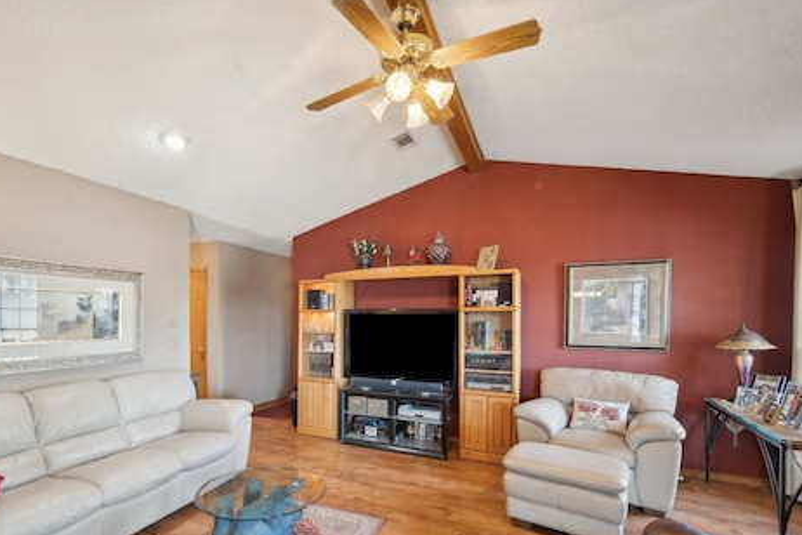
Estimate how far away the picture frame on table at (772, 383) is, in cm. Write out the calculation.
Endpoints: (752, 377), (787, 385)
True span ≈ 26.8 cm
Span in the image = √((787 - 752)² + (385 - 377)²) = 36 px
Focal length ≈ 390 px
Distance = focal length · true span / span in the image = 390 · 26.8 / 36 = 290.3 cm
